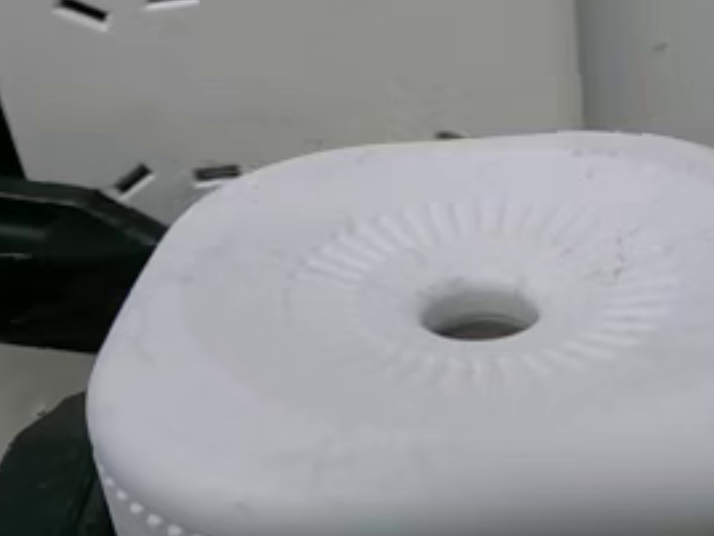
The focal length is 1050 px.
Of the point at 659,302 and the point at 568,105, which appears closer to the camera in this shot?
the point at 659,302

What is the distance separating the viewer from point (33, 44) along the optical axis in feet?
0.574

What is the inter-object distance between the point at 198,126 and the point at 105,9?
2.4 centimetres

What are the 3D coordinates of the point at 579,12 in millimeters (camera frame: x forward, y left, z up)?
(178, -38, 44)

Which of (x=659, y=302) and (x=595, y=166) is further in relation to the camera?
(x=595, y=166)

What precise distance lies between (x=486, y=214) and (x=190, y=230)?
0.086 ft

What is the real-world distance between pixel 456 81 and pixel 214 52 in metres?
0.040

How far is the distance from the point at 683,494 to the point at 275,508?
2.4cm

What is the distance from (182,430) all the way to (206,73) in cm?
11.4

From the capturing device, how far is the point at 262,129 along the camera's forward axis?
0.571 feet

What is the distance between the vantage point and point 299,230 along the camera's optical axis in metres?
0.092

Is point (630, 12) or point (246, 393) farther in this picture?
point (630, 12)

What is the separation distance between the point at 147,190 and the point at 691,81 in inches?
3.78

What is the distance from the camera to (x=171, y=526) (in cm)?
6.5

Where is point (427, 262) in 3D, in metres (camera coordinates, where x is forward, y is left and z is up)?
(0.086, -0.006, 0.000)

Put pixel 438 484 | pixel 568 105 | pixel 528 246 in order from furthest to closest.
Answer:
pixel 568 105 > pixel 528 246 > pixel 438 484

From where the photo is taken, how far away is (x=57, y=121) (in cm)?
18.1

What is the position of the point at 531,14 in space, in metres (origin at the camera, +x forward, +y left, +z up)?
(0.155, -0.026, 0.038)

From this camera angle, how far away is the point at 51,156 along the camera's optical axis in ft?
0.609

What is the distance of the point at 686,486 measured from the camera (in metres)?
0.060

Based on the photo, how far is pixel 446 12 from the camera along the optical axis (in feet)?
0.516

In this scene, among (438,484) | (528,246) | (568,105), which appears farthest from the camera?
(568,105)

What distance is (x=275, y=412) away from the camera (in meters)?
0.066
